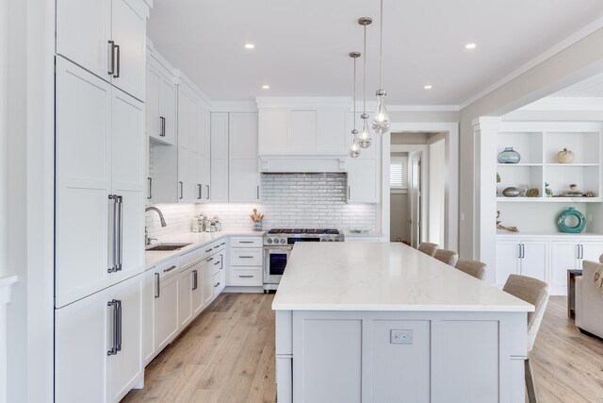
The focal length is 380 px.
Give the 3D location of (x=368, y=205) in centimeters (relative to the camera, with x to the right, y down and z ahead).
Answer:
(104, 6, 586)

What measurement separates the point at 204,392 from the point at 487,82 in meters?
4.42

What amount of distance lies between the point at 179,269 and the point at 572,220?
5588 millimetres

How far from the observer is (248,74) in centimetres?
433

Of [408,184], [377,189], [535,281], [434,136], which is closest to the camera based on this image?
[535,281]

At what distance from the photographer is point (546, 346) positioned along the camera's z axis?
3.46 metres

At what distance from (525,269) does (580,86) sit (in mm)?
2455

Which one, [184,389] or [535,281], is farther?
[184,389]

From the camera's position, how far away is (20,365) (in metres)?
1.63

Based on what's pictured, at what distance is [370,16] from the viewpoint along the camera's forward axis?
2963 mm

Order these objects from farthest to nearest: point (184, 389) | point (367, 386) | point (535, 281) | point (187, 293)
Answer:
point (187, 293) > point (184, 389) > point (535, 281) > point (367, 386)

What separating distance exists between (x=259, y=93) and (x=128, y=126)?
9.76ft

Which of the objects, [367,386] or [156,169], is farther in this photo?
[156,169]

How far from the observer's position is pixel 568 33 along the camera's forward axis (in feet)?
10.5

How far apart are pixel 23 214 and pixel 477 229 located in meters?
4.89

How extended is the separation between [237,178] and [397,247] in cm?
277

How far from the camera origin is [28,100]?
1.62 meters

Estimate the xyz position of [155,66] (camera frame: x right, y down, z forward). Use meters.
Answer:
(-1.40, -1.30, 3.67)

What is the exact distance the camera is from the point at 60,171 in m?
1.76

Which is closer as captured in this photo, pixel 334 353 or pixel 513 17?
pixel 334 353

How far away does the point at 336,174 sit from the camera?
5.87m

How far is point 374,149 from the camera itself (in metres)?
5.62

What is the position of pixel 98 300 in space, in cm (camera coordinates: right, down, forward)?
(-111, 54, 208)
